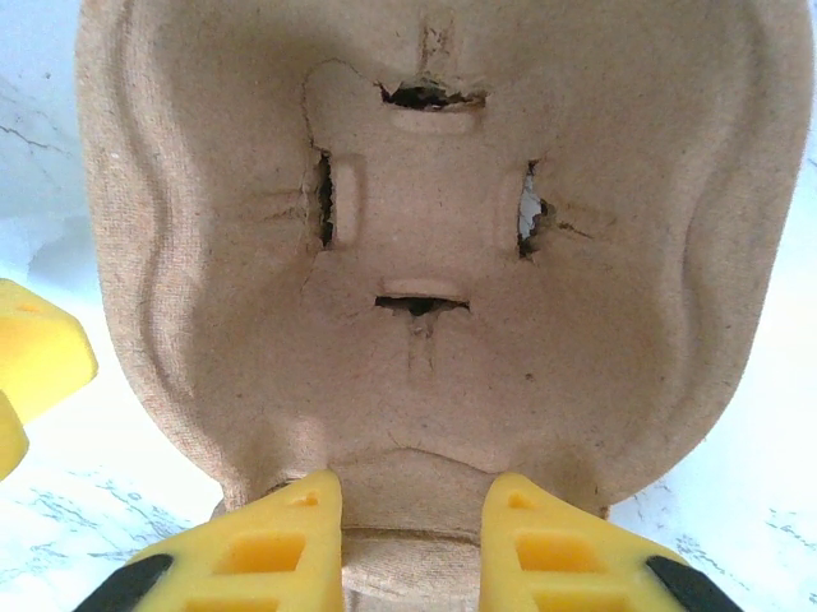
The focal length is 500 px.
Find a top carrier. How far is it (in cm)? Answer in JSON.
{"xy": [434, 193], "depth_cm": 11.9}
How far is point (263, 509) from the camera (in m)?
0.076
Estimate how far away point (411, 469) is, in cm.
9.4
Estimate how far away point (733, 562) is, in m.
0.167
